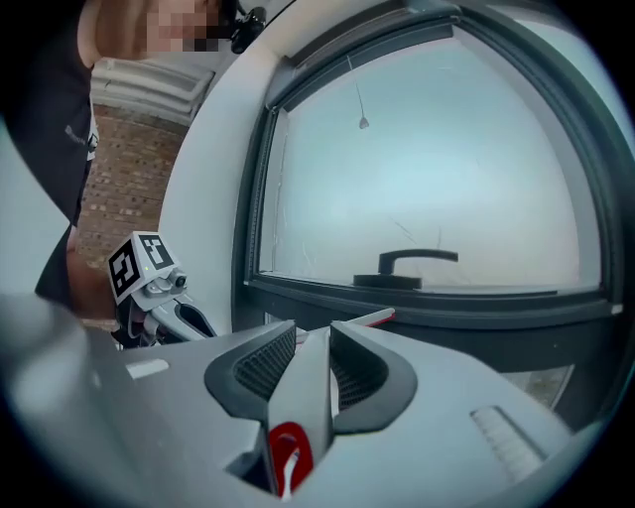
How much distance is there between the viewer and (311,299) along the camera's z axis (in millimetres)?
287

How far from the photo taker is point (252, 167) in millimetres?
514

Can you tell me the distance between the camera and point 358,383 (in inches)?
2.52

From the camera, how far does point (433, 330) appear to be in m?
0.156

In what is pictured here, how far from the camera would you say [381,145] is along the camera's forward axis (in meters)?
0.294

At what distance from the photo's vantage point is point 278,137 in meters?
0.542

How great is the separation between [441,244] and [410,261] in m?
0.064

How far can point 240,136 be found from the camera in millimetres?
506

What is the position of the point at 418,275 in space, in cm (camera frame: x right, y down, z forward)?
(16.7, 4.3, 21.5)

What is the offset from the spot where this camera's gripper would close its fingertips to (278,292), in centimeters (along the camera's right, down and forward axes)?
(-8.5, 5.3, 25.0)

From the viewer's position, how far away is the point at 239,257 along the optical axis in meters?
0.481

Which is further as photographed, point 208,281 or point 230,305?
point 230,305

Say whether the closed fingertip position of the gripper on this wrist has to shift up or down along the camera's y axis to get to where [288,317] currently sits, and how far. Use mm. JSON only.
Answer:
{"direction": "down", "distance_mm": 114}

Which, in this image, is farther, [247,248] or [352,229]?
[247,248]

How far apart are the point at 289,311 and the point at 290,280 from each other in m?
0.075

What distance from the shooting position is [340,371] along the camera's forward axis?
80 mm

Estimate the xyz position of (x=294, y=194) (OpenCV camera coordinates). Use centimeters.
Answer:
(-7.2, -18.1, 48.5)

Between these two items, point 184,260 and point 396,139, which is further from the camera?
point 184,260

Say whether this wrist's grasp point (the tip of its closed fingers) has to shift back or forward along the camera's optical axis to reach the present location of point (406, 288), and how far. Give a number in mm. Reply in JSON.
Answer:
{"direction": "forward", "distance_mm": 105}

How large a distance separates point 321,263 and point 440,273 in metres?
0.255

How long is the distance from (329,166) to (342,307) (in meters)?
0.365

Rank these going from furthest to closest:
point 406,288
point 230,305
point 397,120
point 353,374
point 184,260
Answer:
1. point 230,305
2. point 184,260
3. point 397,120
4. point 406,288
5. point 353,374

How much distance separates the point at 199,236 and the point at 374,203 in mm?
512

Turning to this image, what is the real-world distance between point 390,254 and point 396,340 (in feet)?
0.656

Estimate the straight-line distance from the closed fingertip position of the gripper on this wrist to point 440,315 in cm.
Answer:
17.4

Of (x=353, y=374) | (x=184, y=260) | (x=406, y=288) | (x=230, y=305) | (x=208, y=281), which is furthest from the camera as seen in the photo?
(x=230, y=305)

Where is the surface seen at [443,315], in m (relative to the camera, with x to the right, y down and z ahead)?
(0.161, 0.084, 0.148)
